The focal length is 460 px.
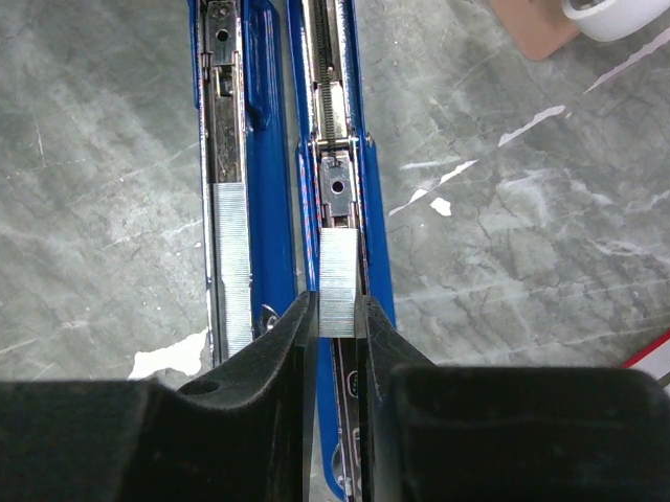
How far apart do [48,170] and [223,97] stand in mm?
89

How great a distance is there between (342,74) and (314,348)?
97 mm

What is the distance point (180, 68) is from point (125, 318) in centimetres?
10.6

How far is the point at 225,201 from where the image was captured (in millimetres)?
161

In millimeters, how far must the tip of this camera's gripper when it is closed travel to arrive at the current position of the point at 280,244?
44

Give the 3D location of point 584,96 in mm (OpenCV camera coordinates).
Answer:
(101, -62, 177)

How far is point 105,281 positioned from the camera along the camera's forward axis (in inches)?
7.67

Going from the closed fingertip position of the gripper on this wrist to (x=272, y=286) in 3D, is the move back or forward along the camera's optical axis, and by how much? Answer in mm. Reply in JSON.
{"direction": "forward", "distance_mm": 30}

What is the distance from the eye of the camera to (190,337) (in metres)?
0.194

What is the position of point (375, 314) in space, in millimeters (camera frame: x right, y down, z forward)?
(11, 17, 120)

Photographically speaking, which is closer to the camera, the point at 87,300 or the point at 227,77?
the point at 227,77

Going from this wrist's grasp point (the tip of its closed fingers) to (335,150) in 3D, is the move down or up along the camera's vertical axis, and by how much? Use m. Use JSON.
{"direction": "up", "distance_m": 0.054}

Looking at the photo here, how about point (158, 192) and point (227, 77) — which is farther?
point (158, 192)

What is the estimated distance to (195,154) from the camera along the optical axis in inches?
7.44

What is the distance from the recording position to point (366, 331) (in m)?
0.107

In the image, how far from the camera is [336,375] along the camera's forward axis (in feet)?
0.527

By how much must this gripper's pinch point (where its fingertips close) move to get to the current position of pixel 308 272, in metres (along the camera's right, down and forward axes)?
(-0.012, -0.010, 0.018)

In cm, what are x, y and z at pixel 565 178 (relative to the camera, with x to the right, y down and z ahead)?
(9.4, -3.0, 18.0)

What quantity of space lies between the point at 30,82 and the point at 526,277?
21.9 cm

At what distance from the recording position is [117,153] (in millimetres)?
191

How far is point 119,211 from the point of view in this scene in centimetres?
19.3

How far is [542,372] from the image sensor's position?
3.4 cm

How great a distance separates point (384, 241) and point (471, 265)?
39 mm

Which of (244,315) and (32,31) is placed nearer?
(244,315)

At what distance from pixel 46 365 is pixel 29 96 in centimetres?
11.3
